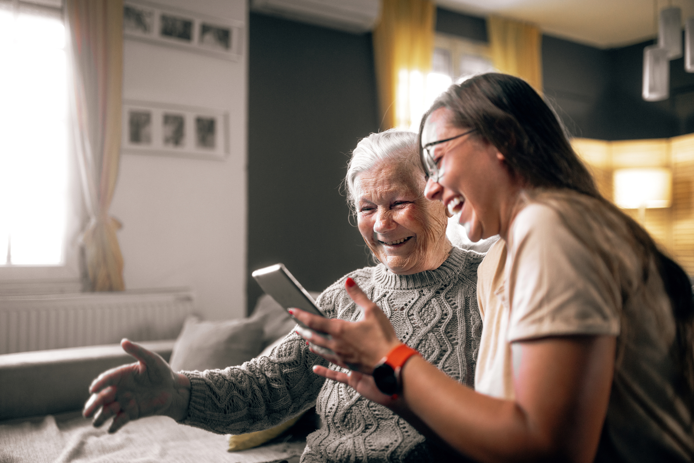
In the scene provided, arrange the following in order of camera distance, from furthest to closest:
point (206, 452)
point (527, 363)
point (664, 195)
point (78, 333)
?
1. point (664, 195)
2. point (78, 333)
3. point (206, 452)
4. point (527, 363)

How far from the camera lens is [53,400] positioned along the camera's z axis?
7.47 ft

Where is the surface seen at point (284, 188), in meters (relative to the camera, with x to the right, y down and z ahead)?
(-0.50, -0.35, 4.11)

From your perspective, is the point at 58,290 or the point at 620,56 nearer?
the point at 58,290

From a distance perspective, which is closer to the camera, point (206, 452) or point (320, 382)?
point (320, 382)

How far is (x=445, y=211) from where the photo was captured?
1325mm

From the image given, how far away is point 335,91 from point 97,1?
6.18 ft

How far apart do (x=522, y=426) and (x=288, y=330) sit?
1.75 m

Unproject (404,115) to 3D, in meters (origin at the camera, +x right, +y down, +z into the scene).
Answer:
(0.51, -1.04, 4.53)

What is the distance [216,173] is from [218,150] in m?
0.17

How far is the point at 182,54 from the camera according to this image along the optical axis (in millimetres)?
3662

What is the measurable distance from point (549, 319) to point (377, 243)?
2.45ft

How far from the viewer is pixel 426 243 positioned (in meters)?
1.26

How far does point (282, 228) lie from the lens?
4113mm

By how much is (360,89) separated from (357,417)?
3.79 metres

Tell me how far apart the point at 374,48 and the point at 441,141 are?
4016 millimetres

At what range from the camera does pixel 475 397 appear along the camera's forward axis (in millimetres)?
651

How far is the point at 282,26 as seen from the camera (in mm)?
4102

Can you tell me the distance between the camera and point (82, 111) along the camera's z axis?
10.7ft

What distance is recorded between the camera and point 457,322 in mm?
1139

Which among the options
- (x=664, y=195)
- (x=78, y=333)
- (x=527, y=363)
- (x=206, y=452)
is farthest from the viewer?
(x=664, y=195)

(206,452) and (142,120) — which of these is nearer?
(206,452)

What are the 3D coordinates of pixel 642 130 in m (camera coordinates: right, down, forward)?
(3.49, -1.20, 5.98)
